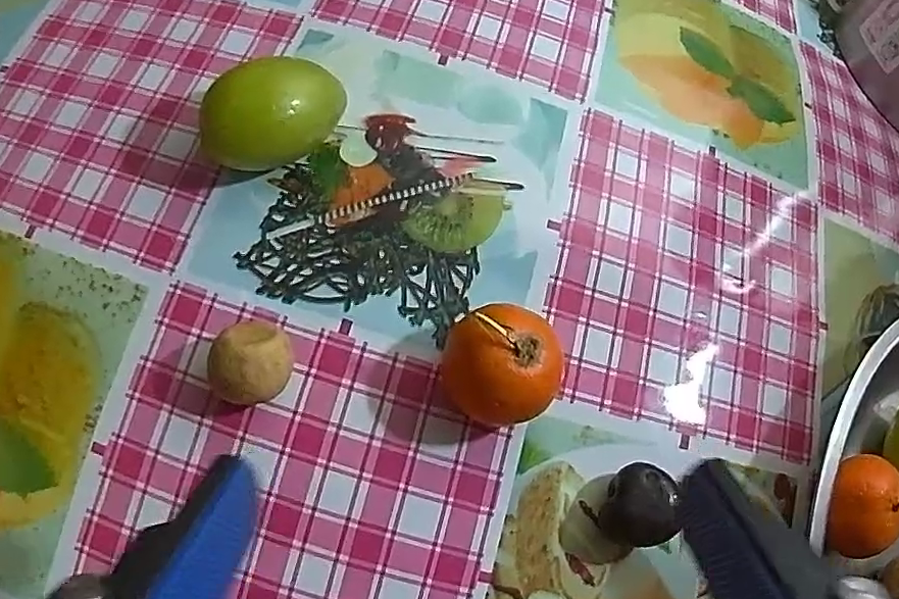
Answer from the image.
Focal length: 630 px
**Question:** Between the green fruit at <272, 113> and the small brown fruit at <250, 363>, which is wider in real life?
**Answer:** The green fruit.

**Question:** The dark plum at <643, 503> is the target. Which way does the tangerine at <502, 363> have to move in the image to reach it, right or left?
**Answer:** Right.

**Question:** In the wrist camera image, which vertical direction is the small brown fruit at <250, 363> from the dark plum at <643, 503>? Reply with down or up.
**Answer:** Up.

**Question:** Within the camera frame, is the tangerine at <502, 363> situated up or down from the green fruit at <272, 113>?
**Answer:** Down.

**Question:** Can you tell me if the green fruit at <272, 113> is right or left of the dark plum at <643, 503> in this shot?
**Answer:** Left.

